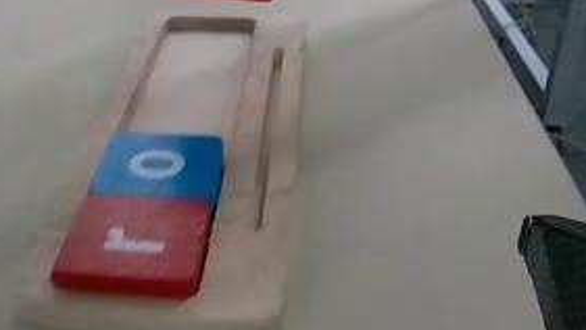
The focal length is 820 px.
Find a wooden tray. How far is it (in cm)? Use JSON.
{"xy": [213, 76], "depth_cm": 26.8}
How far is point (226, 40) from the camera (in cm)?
29.0
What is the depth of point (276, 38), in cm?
28.5
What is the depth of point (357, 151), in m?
0.231
